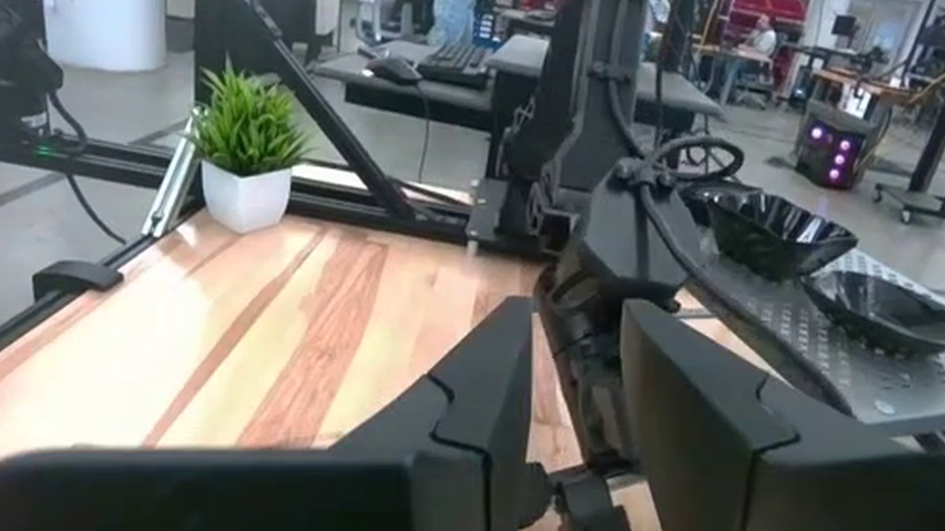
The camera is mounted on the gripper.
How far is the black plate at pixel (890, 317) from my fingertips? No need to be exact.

About 15 inches from the black plate at pixel (890, 317).

